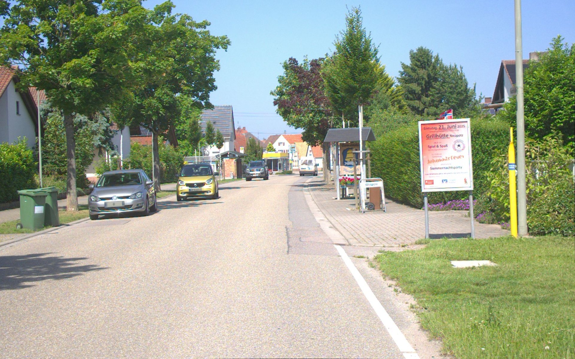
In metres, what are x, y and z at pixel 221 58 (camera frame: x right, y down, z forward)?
(-3.52, -6.41, 56.24)

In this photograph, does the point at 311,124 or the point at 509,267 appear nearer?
the point at 509,267

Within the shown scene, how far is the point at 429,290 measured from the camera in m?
11.9

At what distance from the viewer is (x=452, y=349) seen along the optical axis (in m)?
8.19

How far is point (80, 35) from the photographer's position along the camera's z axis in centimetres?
3455

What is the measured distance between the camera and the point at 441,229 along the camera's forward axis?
70.0 feet

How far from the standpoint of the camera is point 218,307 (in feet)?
35.3

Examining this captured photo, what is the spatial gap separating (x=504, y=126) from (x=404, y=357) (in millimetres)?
21371

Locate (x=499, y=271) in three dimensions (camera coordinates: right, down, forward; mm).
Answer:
(2804, 1246, 13432)

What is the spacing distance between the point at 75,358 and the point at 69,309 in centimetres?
284

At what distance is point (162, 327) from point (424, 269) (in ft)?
17.1

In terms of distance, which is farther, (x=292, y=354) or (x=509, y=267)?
(x=509, y=267)

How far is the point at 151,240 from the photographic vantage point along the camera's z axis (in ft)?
67.4

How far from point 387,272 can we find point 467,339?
606 cm

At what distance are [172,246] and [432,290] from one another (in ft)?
25.6

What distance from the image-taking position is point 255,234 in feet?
70.9

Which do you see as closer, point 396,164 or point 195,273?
point 195,273

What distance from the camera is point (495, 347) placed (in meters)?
7.55

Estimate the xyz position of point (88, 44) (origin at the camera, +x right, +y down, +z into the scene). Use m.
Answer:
(-6.56, -4.34, 34.13)

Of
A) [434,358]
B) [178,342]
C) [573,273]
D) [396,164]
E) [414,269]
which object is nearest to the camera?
[434,358]

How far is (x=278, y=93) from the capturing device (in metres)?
61.3

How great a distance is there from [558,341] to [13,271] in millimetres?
9657

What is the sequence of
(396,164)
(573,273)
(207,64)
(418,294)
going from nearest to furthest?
(418,294), (573,273), (396,164), (207,64)
